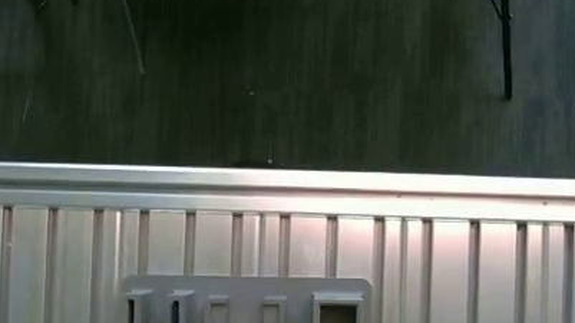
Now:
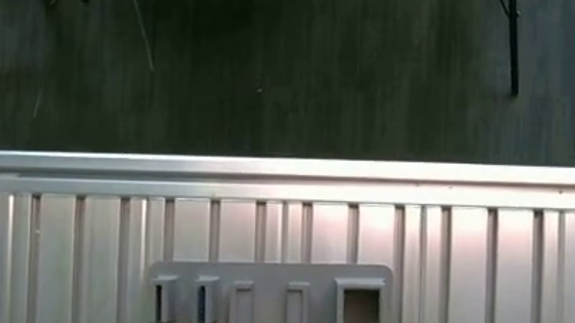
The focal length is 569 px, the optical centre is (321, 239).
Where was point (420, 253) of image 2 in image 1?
[401, 267]
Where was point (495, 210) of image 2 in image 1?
[477, 222]
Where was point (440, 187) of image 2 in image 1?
[422, 199]
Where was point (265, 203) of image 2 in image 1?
[242, 215]
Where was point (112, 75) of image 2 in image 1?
[102, 78]
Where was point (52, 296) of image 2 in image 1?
[24, 310]
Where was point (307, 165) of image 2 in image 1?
[285, 177]
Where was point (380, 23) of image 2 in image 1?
[372, 26]
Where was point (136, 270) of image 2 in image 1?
[110, 284]
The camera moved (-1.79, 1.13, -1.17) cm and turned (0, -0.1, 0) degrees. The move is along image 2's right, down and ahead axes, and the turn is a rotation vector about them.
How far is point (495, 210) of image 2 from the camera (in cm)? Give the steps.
In image 1: (477, 222)
Lens distortion: small
Corrected for the turn = (477, 222) rotated by (0, 0.1, 0) degrees = (478, 222)
Parallax in x = 478 - 495 = -17 px
Pixels from centre = 478 - 321 = 157 px
Depth = (focal length × move right - pixels from centre × move ahead) / parallax = (569 × (-1.79) - 157 × (-1.17)) / (-17) = (-1018.51 - (-183.69)) / (-17) = -834.82 / (-17) = 49.1 cm
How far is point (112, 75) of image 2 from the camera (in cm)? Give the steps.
In image 1: (102, 78)
Lens distortion: small
Corrected for the turn = (102, 78) rotated by (0, 0.1, 0) degrees = (103, 78)
Parallax in x = 103 - 112 = -9 px, too small to triangulate
Depth by eye ≈ 133.3 cm
